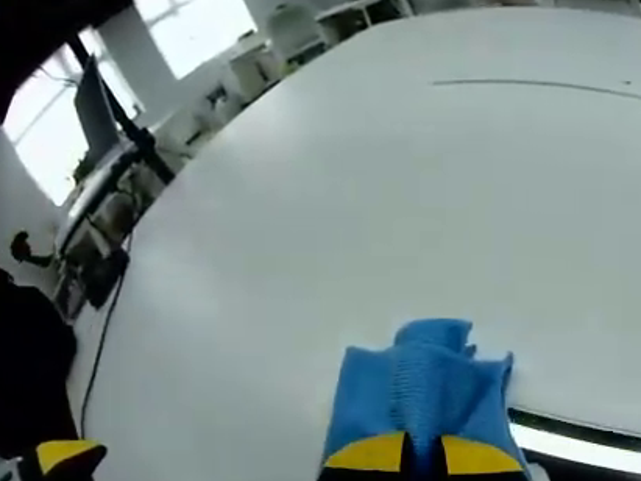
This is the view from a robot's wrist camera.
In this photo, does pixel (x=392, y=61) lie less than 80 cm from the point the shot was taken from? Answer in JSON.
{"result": true}
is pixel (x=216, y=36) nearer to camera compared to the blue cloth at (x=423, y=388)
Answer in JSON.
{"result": false}
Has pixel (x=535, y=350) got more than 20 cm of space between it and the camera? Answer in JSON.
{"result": false}
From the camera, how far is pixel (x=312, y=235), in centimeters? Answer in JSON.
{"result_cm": 25}
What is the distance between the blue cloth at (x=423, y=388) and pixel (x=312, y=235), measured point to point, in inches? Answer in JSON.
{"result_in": 7}
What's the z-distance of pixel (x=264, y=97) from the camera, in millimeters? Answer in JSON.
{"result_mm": 698}
